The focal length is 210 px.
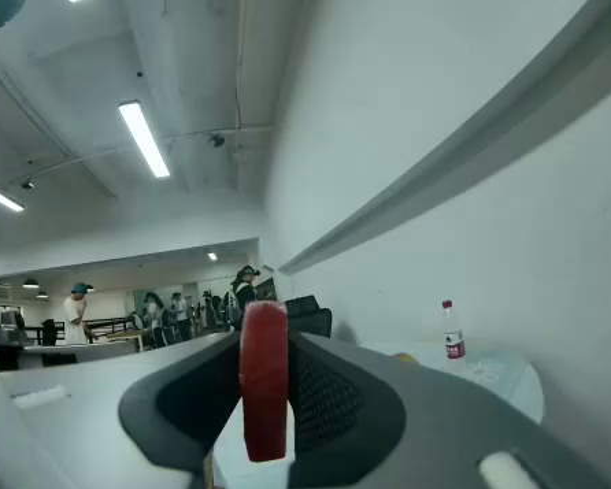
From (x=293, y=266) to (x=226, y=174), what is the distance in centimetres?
199.4

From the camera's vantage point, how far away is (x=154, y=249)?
3.020 metres

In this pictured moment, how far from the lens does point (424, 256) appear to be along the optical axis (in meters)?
1.005

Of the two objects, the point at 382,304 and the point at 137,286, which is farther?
the point at 137,286

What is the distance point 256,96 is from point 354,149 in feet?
4.963

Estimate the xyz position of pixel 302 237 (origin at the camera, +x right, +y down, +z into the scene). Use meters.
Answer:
(-0.033, -0.069, 2.099)

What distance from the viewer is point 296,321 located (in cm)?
177.4

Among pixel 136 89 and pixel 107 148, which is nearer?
pixel 136 89

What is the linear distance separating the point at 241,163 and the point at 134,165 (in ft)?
5.866

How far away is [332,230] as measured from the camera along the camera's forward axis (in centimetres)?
154.0

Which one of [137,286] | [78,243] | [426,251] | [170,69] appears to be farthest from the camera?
[137,286]

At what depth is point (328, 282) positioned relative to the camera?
2.084 m

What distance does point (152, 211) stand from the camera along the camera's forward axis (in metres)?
3.119

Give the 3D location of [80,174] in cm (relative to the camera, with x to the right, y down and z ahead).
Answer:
(-363.0, -114.4, 207.0)

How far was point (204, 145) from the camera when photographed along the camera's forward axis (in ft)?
8.276

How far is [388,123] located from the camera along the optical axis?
0.831 meters

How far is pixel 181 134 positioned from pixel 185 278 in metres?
4.359
